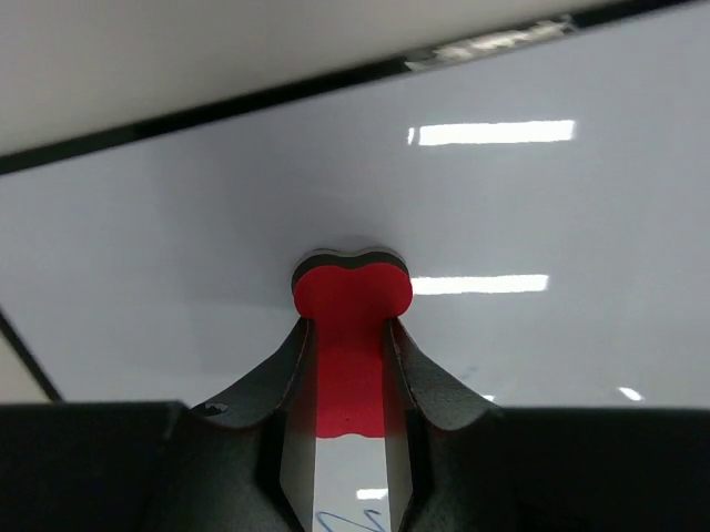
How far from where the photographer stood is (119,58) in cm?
12.0

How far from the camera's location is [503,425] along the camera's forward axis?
34 millimetres

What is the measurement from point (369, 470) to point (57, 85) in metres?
0.188

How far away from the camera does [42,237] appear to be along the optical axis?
0.480 ft

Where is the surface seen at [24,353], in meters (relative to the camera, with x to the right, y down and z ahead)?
(-0.131, 0.032, 0.170)

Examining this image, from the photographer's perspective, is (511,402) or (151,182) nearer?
(151,182)

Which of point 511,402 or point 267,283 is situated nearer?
point 267,283

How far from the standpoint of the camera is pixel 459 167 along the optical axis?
134 millimetres

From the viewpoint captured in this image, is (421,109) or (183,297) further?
(183,297)

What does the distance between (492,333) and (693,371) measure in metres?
0.086

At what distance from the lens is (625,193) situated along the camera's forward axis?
13.7cm

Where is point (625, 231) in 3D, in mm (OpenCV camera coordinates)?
(89, -14, 143)

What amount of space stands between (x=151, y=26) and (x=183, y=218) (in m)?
0.056

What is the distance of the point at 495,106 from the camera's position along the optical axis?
0.125 metres

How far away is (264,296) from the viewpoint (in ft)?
0.513

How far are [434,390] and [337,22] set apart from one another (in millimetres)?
98

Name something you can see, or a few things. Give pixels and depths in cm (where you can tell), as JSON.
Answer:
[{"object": "little writing", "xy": [346, 519]}, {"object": "eraser", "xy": [352, 297], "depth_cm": 13.6}, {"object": "board", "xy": [533, 211], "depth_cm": 14.0}]

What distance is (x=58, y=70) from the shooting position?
4.81 inches
